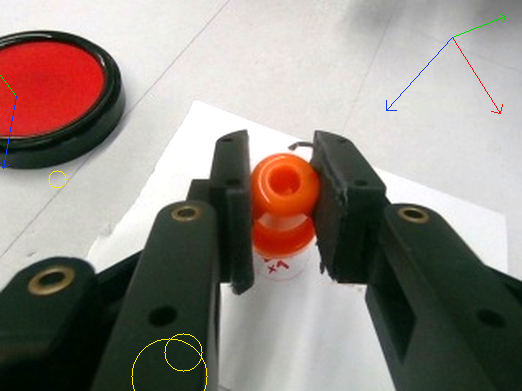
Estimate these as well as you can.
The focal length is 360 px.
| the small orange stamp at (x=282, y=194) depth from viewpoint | 0.101 meters |
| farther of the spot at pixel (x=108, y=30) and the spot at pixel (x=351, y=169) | the spot at pixel (x=108, y=30) |
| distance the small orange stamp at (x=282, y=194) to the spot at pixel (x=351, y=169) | 0.022 meters |
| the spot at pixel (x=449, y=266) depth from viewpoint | 0.061 meters |
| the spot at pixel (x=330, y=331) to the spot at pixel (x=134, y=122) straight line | 0.118 meters |
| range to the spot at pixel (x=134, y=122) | 0.156 meters |
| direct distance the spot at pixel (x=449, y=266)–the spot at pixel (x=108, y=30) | 0.194 meters |
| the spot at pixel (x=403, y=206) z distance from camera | 0.078 meters |
